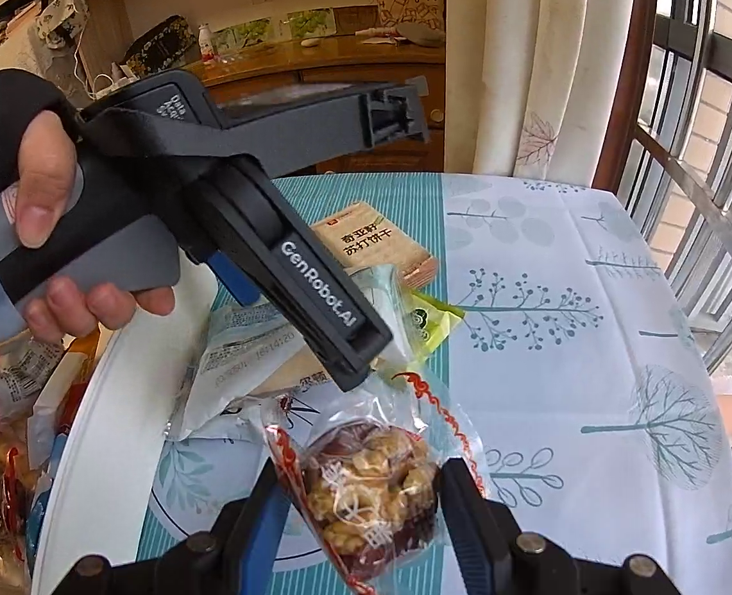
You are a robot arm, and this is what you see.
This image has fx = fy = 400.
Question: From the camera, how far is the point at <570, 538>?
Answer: It's roughly 16.3 centimeters from the lens.

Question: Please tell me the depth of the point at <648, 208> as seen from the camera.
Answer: Estimated at 44.4 centimeters.

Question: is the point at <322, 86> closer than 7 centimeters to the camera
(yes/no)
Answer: No

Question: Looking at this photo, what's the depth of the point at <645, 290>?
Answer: 28.8 centimeters from the camera.

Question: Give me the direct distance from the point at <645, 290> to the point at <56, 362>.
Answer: roughly 48.7 centimeters

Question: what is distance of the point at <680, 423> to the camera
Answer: The point at <680, 423> sits about 19.9 centimeters away.

